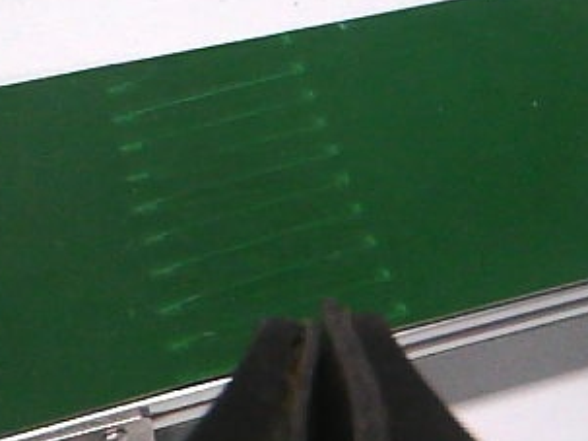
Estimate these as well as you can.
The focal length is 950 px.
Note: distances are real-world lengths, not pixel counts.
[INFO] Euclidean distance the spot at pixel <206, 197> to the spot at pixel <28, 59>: 18 cm
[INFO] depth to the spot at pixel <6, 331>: 32 cm
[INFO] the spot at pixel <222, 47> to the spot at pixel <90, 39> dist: 13 cm
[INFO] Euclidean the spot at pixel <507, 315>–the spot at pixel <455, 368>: 3 cm
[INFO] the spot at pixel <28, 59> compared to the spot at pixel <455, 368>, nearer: the spot at pixel <455, 368>
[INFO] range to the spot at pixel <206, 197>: 35 cm
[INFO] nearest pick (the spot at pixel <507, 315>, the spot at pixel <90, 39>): the spot at pixel <507, 315>
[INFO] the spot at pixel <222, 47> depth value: 39 cm
